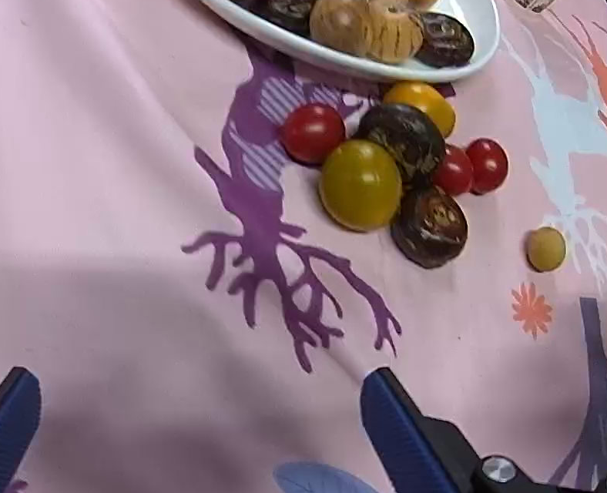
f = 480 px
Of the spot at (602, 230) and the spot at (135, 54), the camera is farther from the spot at (602, 230).
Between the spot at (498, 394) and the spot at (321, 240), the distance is 13 cm.
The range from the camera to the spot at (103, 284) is 19 cm.
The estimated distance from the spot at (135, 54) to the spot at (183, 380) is 17 cm.
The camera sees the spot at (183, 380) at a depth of 18 cm.
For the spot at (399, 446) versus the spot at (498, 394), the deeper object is the spot at (498, 394).
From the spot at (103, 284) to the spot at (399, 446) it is 14 cm.
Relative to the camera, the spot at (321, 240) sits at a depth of 23 cm.
